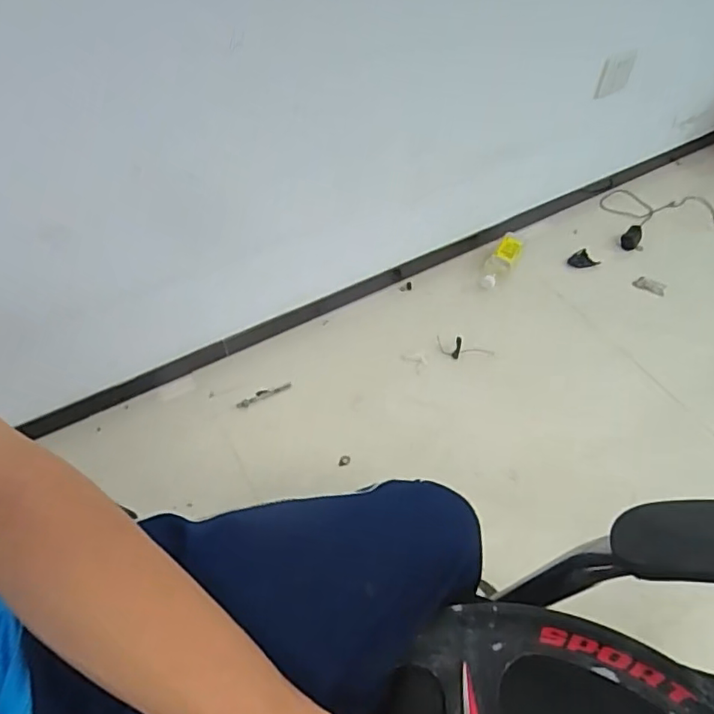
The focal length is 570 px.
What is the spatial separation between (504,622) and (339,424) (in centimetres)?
68.7

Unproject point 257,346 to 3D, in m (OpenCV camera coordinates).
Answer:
(-0.205, -0.020, 1.182)

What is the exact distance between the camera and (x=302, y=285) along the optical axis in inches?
44.78

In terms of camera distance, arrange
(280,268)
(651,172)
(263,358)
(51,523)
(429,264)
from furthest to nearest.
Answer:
1. (651,172)
2. (429,264)
3. (263,358)
4. (280,268)
5. (51,523)

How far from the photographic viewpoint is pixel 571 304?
126.3 cm

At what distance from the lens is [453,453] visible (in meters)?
1.036

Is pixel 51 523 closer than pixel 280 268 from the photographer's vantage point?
Yes

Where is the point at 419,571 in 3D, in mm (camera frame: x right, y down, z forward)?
(49, 167, 438)

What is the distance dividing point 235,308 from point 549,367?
2.024 feet

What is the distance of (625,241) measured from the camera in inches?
54.45

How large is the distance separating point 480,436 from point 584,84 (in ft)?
2.573

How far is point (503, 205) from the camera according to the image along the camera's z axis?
1.334m

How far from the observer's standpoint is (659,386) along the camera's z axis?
113.5 cm

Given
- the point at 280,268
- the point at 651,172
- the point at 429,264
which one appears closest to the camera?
the point at 280,268

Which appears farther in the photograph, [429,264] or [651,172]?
[651,172]

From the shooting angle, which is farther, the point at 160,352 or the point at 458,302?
the point at 458,302

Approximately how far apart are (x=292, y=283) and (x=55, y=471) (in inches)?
32.52

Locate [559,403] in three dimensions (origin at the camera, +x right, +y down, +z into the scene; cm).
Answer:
(37.9, 8.6, 105.6)

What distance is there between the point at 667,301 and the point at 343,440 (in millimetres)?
819

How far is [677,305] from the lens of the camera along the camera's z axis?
1280mm

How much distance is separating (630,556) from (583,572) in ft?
0.213

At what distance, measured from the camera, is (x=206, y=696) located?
29.9 cm

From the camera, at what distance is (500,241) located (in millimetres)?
1342
